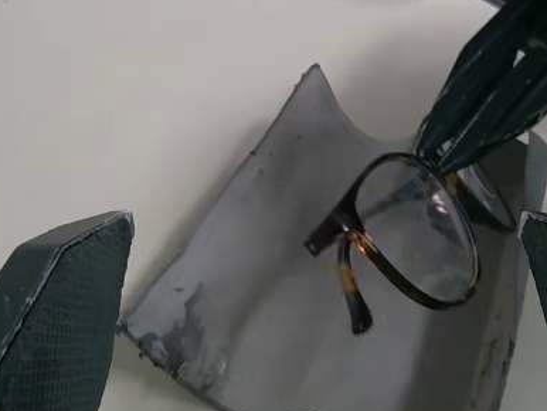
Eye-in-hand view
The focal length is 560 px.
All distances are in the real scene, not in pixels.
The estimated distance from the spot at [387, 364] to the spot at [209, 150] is 12.3 cm.
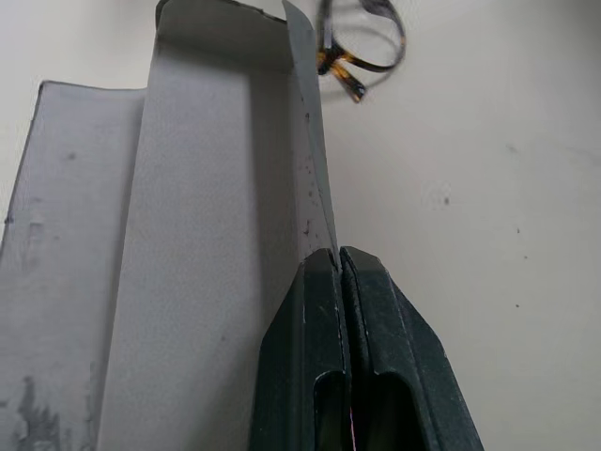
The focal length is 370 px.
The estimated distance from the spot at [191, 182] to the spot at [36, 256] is 5.0 cm.
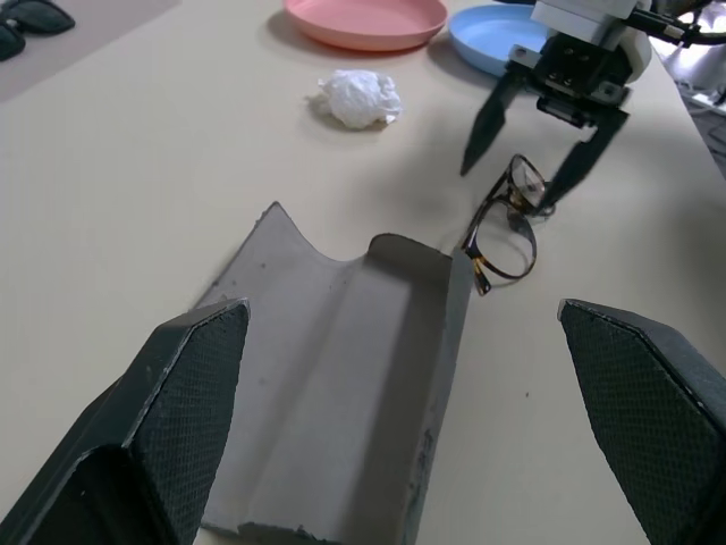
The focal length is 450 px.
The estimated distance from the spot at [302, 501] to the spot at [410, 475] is 4.3 cm.
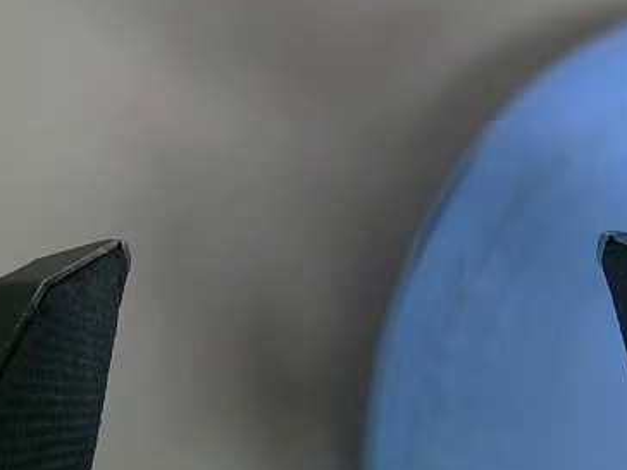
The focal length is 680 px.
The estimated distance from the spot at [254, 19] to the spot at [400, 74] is 3.7 cm.
